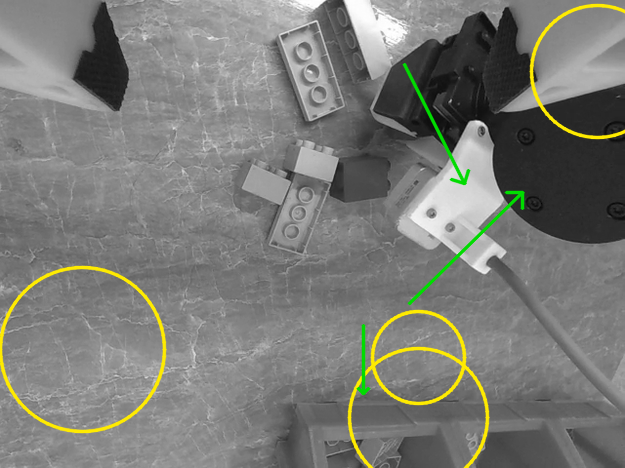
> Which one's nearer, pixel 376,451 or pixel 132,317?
pixel 132,317
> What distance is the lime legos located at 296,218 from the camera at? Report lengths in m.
roughly 0.313 m
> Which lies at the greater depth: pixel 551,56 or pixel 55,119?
pixel 55,119
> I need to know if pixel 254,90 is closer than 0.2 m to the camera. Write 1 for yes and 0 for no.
0
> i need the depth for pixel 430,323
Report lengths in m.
roughly 0.404 m
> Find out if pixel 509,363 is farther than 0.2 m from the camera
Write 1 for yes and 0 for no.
1
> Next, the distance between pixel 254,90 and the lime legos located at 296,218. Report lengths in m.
roughly 0.103 m
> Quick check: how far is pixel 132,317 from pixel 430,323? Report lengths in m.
roughly 0.289 m
